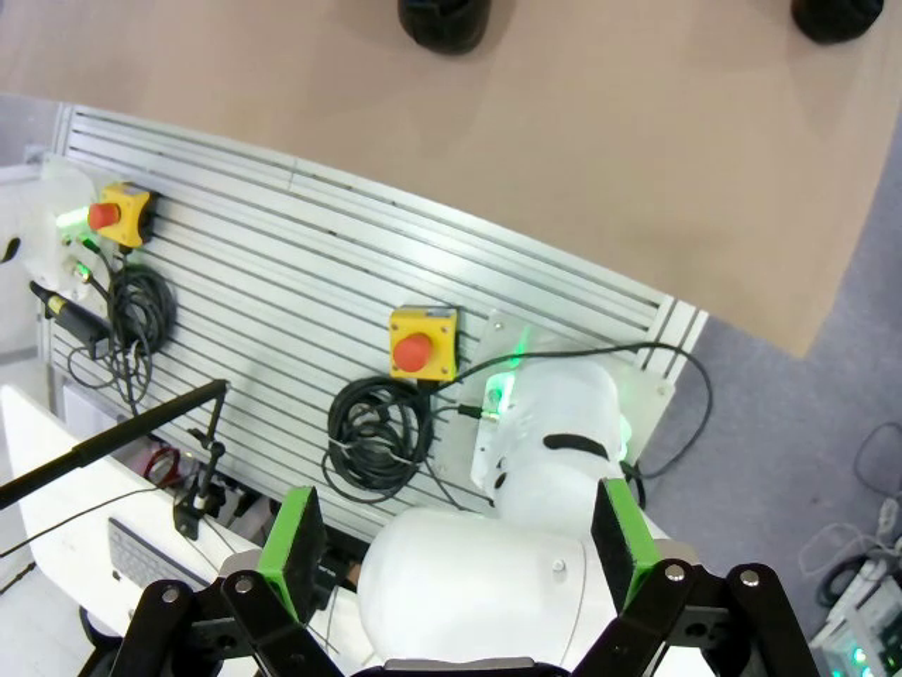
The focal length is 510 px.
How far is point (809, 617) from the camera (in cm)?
148.7
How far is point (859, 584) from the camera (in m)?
1.375
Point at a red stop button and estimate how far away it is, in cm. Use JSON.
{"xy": [412, 353], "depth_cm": 53.5}
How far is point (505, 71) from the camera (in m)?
0.393
